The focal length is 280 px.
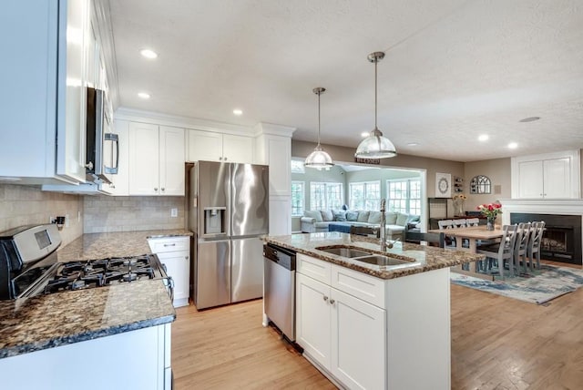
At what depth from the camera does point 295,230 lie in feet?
33.3

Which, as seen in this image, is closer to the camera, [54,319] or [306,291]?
[54,319]

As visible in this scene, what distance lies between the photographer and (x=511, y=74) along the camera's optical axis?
2383 millimetres

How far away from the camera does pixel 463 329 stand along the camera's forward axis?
283cm

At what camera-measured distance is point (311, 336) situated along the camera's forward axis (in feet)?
7.21

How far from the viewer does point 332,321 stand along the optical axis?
1962 millimetres

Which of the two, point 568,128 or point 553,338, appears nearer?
point 553,338

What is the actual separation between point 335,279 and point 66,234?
2.36m

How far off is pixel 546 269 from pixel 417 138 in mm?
3482

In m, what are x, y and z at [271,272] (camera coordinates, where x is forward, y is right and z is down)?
(2.74, -0.19, 0.76)

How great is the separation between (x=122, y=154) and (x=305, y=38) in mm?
2585

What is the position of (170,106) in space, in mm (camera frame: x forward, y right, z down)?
(3250, -1392, -1025)

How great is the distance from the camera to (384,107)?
328cm

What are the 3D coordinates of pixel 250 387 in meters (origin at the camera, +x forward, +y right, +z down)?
(1.97, -0.28, 1.35)

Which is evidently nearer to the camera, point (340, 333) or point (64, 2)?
point (64, 2)

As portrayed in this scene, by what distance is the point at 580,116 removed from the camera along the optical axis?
3572mm

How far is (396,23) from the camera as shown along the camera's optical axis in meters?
1.72

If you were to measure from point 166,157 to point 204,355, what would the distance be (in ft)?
7.72

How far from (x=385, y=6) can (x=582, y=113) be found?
3588 millimetres

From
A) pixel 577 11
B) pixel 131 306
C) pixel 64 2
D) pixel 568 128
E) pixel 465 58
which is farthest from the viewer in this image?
pixel 568 128

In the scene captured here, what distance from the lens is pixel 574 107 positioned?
322cm

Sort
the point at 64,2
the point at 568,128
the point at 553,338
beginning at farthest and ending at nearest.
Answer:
1. the point at 568,128
2. the point at 553,338
3. the point at 64,2

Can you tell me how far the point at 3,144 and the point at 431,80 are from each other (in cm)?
285
